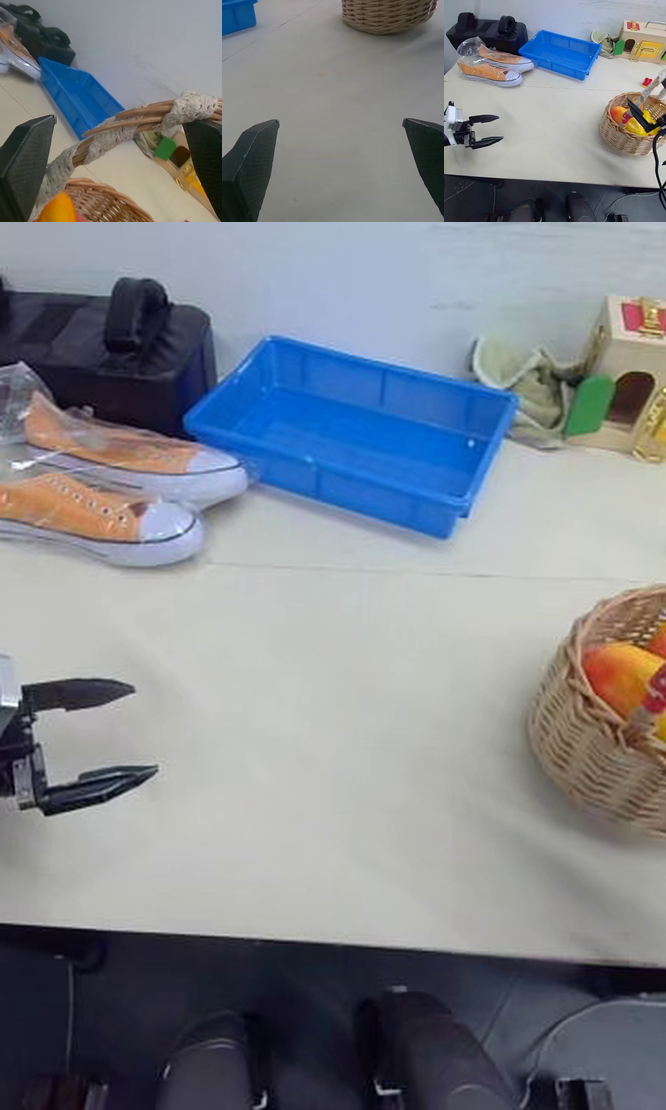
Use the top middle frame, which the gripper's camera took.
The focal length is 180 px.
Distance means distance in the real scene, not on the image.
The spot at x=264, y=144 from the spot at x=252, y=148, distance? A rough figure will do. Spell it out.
One centimetre.

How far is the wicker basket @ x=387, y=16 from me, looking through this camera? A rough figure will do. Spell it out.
Thirty-four centimetres.

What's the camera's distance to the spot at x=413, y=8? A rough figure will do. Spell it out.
Thirty-three centimetres.

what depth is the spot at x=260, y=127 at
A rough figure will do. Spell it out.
Eight centimetres.

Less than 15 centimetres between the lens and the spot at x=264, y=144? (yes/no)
Yes.

